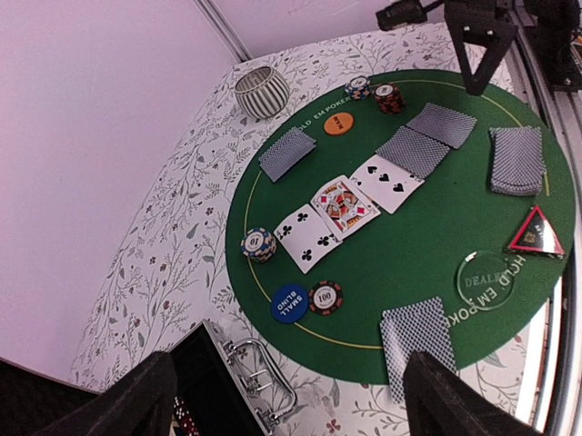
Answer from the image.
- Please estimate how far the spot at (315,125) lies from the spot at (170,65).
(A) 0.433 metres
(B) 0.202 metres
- A
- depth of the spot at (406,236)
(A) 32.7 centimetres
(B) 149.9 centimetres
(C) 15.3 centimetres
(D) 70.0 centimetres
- A
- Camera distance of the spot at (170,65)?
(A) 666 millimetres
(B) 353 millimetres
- A
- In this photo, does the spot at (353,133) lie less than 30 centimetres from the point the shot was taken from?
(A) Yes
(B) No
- B
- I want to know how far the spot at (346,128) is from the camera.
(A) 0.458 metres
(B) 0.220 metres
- A
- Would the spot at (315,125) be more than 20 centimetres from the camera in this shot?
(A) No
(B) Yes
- B
